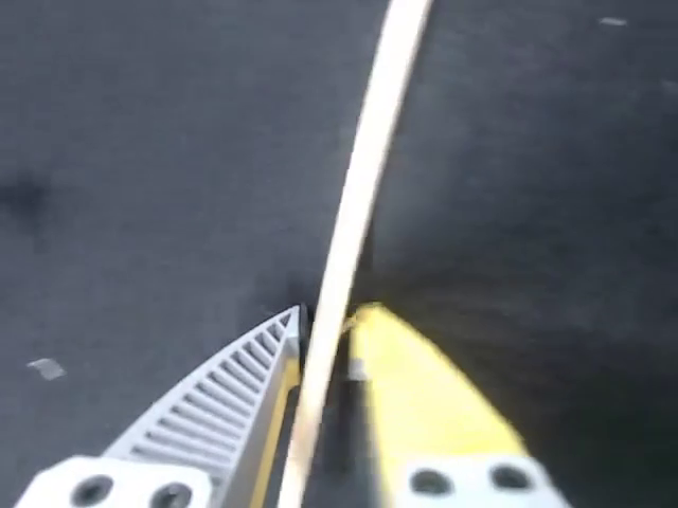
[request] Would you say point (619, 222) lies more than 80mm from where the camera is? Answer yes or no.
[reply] yes
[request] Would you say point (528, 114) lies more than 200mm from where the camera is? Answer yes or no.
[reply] no
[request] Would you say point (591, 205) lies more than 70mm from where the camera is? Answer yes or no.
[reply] yes
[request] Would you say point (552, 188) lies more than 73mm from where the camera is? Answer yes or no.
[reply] yes
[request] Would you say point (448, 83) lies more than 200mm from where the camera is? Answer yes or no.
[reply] no
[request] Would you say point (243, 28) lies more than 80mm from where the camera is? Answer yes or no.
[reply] yes
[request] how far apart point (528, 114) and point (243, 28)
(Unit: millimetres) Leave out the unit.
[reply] 66
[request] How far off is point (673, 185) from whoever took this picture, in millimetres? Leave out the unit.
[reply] 97
